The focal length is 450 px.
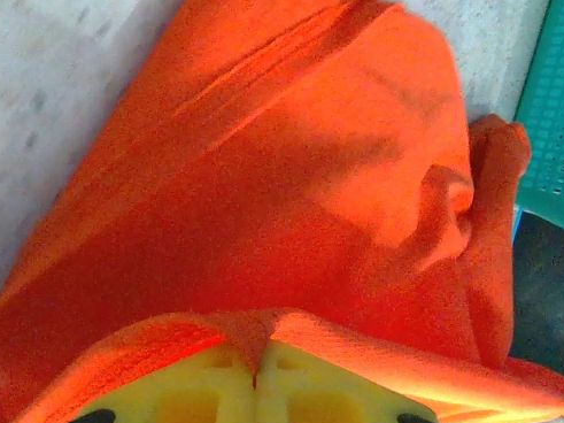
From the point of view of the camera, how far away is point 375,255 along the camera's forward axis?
0.246 m

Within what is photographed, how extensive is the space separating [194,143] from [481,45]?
31.0 centimetres

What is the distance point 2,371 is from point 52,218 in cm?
4.6

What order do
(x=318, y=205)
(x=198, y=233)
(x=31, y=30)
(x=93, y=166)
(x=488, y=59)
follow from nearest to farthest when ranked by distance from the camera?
(x=31, y=30), (x=93, y=166), (x=198, y=233), (x=318, y=205), (x=488, y=59)

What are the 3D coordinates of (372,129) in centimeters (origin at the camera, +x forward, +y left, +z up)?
(22.6, -4.5, 4.1)

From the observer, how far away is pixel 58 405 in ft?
0.352

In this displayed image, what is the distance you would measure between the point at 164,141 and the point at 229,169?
33 millimetres

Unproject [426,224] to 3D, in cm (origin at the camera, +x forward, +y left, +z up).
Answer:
(27.9, -8.7, -0.8)

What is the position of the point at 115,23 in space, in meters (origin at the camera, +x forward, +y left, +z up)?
(0.132, 0.051, 0.058)

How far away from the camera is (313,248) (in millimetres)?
211

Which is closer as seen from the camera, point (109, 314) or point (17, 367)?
point (17, 367)

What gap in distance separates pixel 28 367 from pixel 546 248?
748 millimetres

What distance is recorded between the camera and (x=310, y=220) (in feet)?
0.680

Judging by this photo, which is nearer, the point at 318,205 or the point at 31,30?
the point at 31,30

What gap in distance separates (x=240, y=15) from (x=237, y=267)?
0.315 ft

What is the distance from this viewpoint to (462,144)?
289 mm

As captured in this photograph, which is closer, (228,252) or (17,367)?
(17,367)

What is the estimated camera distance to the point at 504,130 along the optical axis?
1.253ft

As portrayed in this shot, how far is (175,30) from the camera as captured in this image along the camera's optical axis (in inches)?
5.69

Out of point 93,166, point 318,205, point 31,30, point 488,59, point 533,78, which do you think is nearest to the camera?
point 31,30

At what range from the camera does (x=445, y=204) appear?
28.3 centimetres

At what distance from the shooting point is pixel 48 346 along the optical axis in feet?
0.437

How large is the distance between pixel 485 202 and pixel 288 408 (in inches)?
12.76
